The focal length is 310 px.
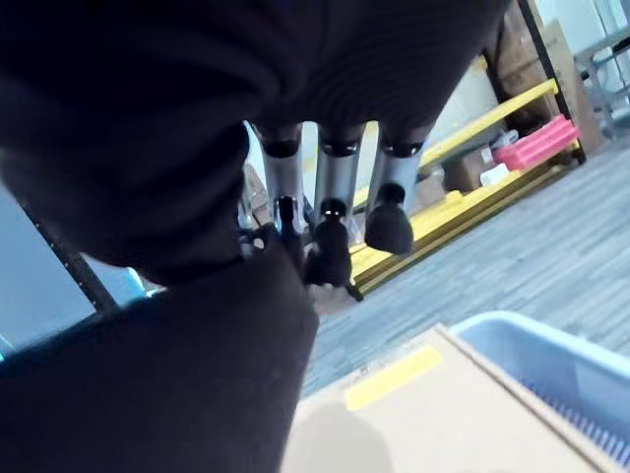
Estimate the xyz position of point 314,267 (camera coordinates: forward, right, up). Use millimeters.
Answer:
(114, 6, -6)

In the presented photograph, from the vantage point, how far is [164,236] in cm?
6.7

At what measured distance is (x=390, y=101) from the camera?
0.265 ft

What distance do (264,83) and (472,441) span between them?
0.961ft

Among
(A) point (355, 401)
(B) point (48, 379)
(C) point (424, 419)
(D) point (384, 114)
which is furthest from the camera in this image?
(A) point (355, 401)

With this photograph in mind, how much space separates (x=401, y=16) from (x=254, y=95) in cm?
3.2

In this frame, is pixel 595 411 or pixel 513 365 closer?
pixel 595 411

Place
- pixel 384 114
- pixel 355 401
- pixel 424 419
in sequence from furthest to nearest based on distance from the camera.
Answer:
pixel 355 401, pixel 424 419, pixel 384 114

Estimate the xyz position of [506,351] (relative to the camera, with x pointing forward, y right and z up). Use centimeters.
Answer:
(42.6, 28.3, -13.5)

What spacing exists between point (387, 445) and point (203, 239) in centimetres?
29.9

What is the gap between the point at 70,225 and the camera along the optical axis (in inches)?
2.48

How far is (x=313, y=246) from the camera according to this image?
119 millimetres

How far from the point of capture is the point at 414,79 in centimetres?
7.4

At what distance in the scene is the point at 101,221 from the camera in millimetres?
61

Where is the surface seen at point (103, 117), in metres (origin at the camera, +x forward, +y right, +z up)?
(0.048, -0.030, 0.021)

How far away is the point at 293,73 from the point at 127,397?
0.078 meters

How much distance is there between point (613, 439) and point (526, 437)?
16.1cm

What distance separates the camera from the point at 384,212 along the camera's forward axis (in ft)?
0.391

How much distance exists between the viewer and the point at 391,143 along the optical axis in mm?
102

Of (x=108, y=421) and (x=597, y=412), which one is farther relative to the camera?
(x=597, y=412)

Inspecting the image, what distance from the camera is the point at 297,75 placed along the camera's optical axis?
6.7 cm

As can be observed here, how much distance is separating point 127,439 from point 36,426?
17 millimetres

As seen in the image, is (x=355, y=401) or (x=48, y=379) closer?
(x=48, y=379)
